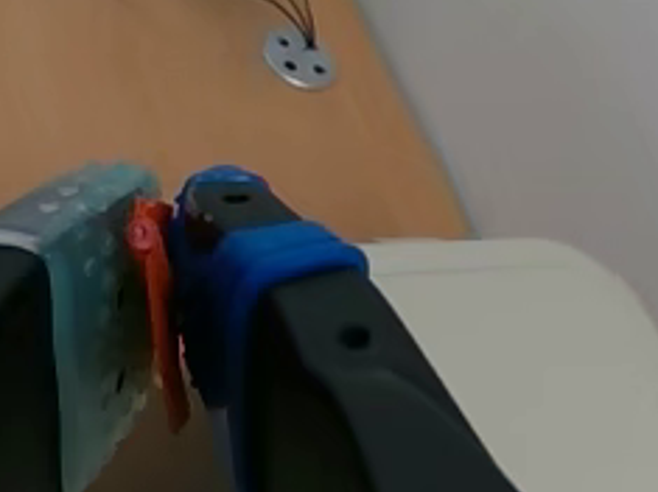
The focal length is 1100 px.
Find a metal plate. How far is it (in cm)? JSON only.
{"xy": [309, 68], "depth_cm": 98.0}
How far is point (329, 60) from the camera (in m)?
1.000
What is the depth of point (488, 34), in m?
0.922
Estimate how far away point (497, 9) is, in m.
0.910
